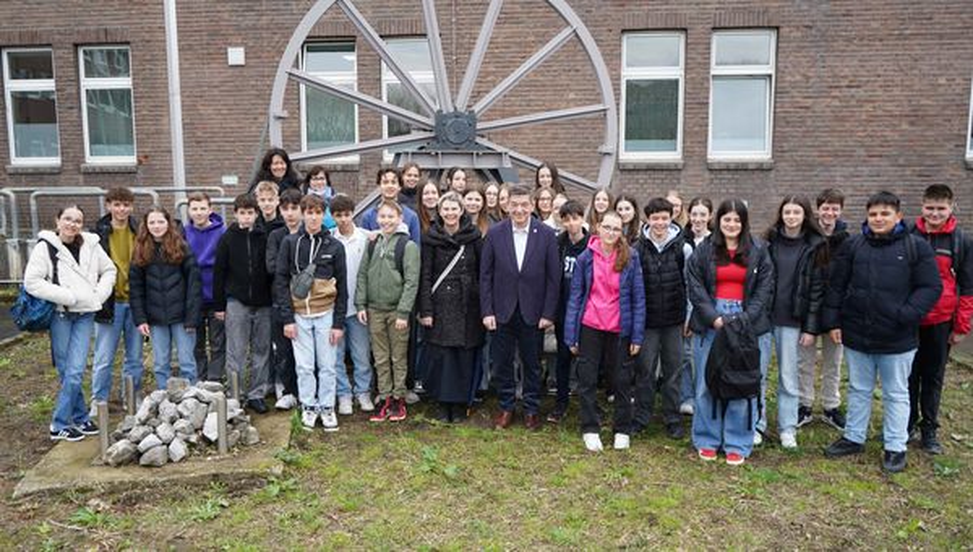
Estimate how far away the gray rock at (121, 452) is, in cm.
425.0
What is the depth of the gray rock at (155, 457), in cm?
424.2
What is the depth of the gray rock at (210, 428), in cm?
448.8
